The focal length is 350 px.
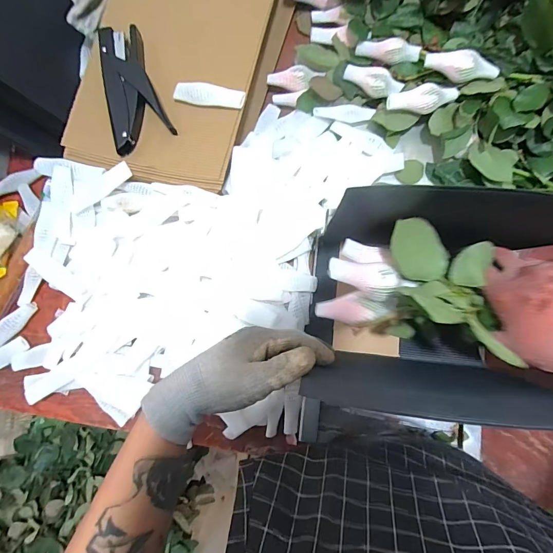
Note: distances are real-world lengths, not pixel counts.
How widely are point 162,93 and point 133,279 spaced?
24.0 cm

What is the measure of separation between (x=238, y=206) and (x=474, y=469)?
1.148ft

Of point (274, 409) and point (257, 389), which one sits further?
point (274, 409)

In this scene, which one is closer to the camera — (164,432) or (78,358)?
(164,432)

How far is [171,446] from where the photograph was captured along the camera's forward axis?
277 millimetres

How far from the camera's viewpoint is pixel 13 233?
474 mm

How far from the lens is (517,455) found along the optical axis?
0.447 m

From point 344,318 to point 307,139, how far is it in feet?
0.857

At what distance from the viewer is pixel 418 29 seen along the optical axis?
498 mm

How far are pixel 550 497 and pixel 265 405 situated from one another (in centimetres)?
36.7

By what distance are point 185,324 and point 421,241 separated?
0.295m

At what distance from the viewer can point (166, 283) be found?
17.54 inches

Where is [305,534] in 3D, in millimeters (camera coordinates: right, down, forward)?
(16, 148, 202)

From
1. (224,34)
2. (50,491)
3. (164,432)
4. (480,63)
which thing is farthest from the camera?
(50,491)

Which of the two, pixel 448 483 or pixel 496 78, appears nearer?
pixel 448 483

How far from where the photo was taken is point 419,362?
40.8 centimetres

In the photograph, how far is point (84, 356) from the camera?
17.69 inches

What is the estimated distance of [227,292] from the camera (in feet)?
1.428

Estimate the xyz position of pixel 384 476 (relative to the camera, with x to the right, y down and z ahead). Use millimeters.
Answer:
(75, 139, 243)

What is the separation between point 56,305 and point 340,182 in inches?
16.66

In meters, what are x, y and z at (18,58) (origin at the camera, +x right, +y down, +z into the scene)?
(-0.321, -0.271, 0.438)

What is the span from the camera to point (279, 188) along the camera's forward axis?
44.6 cm

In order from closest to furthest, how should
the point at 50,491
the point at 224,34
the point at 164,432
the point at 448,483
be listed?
the point at 448,483
the point at 164,432
the point at 224,34
the point at 50,491
